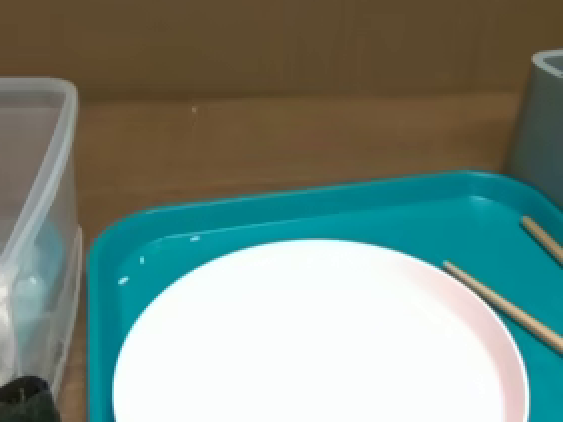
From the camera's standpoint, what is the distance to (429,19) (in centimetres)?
60.0

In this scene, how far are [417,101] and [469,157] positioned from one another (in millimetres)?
117

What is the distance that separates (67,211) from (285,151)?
0.766 ft

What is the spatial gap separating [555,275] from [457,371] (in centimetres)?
11.9

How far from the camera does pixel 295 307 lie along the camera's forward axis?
0.349 meters

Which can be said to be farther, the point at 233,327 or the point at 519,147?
the point at 519,147

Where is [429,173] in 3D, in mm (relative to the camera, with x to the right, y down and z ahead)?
(118, -30, 504)

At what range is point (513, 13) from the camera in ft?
1.989

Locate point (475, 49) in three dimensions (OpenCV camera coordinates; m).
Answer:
(0.193, -0.162, 0.623)

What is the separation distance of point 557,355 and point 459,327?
5.9cm

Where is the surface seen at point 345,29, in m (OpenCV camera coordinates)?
(0.060, -0.170, 0.597)

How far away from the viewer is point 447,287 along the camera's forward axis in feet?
1.114

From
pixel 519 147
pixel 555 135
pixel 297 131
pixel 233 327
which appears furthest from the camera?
pixel 297 131

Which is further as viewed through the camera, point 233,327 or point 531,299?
point 531,299

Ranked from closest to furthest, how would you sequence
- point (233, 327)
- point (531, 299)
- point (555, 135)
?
point (233, 327) < point (531, 299) < point (555, 135)

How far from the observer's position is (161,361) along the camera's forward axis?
0.307 metres

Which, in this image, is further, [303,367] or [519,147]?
[519,147]

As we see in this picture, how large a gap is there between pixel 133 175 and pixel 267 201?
11.8cm

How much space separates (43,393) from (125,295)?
28.4cm

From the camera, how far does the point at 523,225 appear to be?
435 millimetres

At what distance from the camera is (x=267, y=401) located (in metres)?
0.309

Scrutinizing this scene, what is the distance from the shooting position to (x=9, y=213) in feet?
1.305

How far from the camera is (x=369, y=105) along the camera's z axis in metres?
0.615
